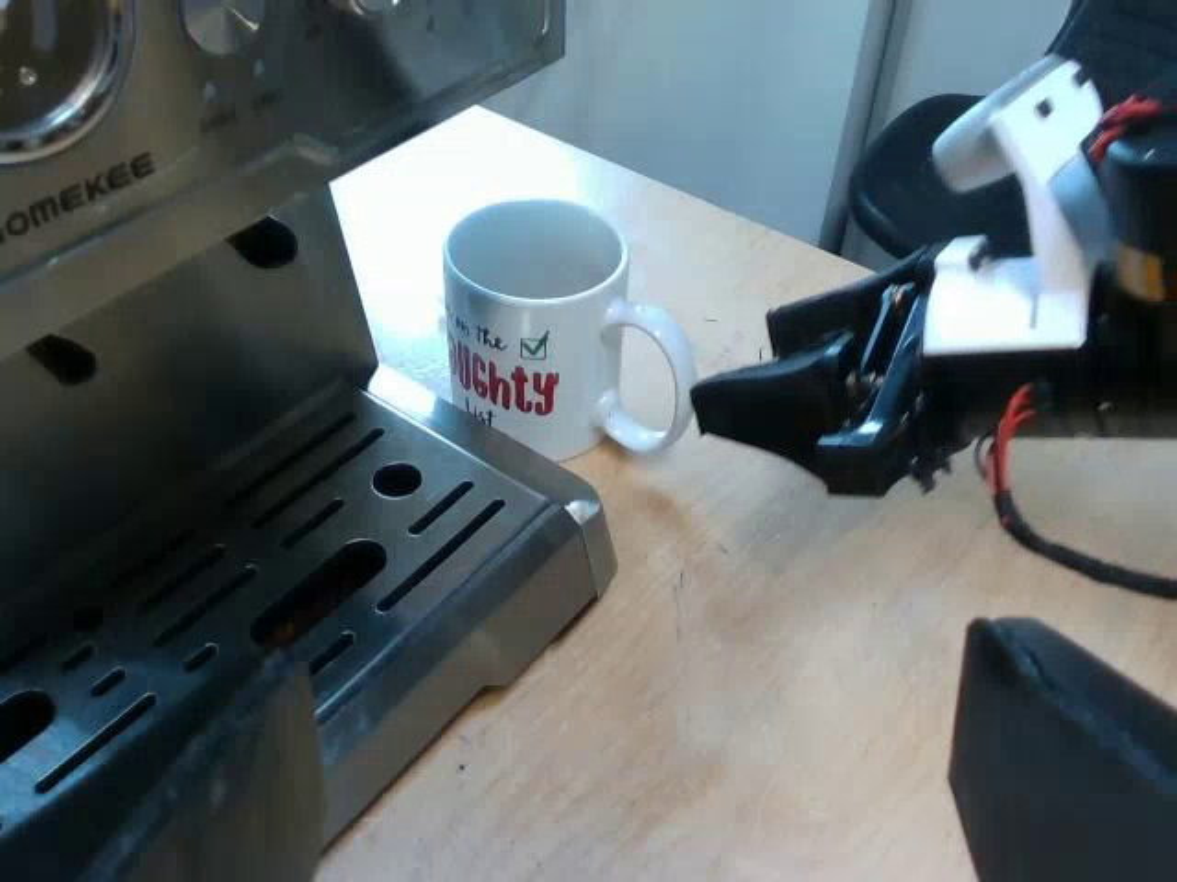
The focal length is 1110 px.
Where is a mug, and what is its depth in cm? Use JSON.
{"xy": [534, 333], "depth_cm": 46.2}
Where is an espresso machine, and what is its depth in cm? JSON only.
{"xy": [168, 366], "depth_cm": 38.5}
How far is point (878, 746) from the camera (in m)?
0.42
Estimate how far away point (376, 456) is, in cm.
43.5
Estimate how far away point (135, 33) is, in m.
0.21
